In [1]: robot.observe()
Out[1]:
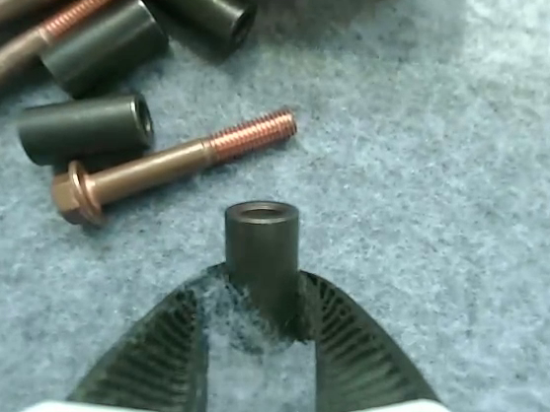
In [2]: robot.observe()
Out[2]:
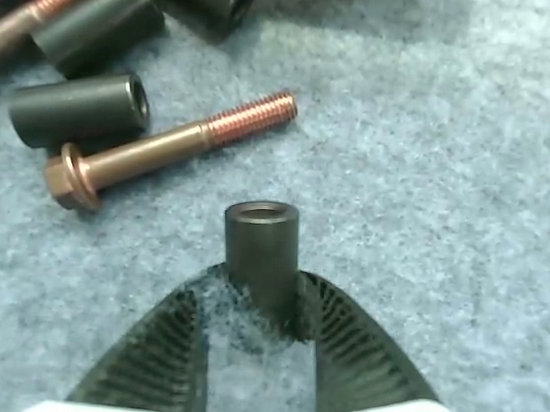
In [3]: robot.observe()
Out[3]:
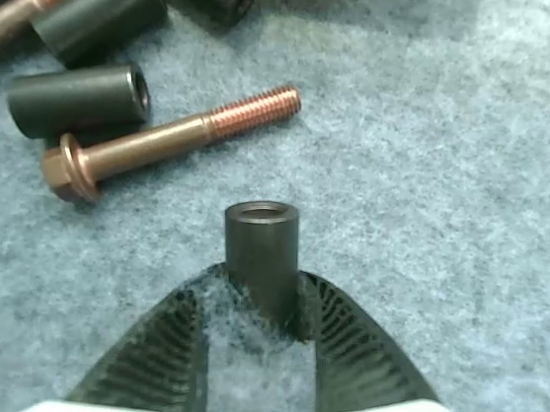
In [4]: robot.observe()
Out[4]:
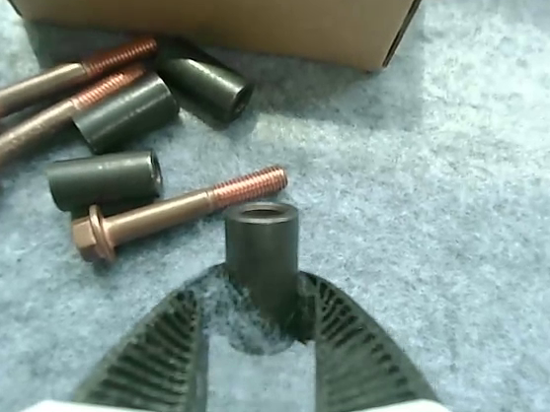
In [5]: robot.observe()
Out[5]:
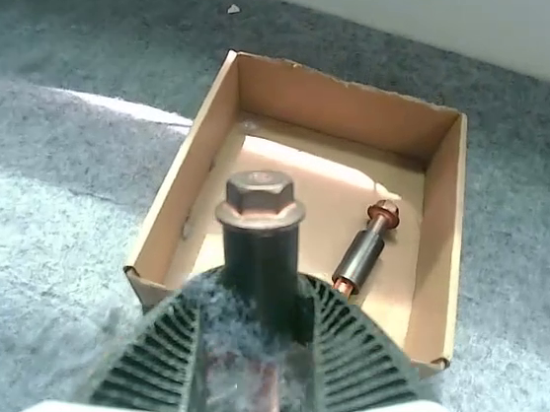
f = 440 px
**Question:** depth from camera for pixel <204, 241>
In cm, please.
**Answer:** 26.5 centimetres

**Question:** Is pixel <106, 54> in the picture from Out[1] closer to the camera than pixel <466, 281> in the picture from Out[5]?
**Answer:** Yes

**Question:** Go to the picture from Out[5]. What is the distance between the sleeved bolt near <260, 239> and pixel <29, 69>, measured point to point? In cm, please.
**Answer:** 30.6 centimetres

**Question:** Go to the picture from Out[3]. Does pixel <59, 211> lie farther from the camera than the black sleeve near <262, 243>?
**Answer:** Yes

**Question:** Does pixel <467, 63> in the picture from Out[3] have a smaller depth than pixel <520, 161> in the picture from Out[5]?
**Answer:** Yes

